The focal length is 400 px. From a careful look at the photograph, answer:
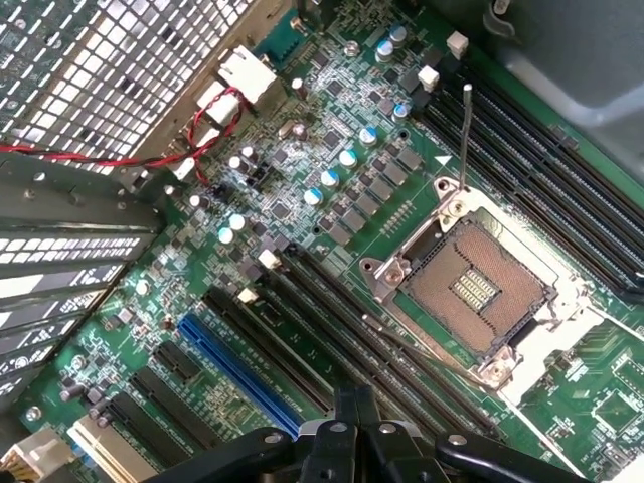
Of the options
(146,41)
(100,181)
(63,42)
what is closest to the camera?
(63,42)

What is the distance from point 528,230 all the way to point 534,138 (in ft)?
0.151

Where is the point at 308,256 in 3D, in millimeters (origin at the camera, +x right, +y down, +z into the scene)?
(-7, 5, 204)

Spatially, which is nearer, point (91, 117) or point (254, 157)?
point (91, 117)

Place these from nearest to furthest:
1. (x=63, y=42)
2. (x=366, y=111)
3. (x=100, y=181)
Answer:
(x=63, y=42)
(x=100, y=181)
(x=366, y=111)

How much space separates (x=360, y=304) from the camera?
0.675ft

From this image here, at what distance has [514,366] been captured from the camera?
0.636ft

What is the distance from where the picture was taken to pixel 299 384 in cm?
20.3

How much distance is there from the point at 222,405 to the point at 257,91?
0.165m

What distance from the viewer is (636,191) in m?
0.191

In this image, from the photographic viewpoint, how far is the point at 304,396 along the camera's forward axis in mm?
205

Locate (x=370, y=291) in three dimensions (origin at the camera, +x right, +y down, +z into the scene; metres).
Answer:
(0.026, 0.024, 0.207)

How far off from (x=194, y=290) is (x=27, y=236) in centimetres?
9.3

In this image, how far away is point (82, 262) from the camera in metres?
0.175

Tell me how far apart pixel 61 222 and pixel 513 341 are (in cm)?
20.9

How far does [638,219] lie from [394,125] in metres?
0.126

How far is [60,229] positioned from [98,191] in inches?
1.59

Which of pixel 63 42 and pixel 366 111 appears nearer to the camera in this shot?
pixel 63 42

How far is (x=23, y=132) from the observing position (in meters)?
0.128

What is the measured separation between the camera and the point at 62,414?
0.226 meters

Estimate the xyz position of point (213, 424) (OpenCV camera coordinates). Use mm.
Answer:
(-59, 98, 218)

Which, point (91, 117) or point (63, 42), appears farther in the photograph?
point (91, 117)

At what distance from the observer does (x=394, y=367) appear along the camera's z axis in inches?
7.94
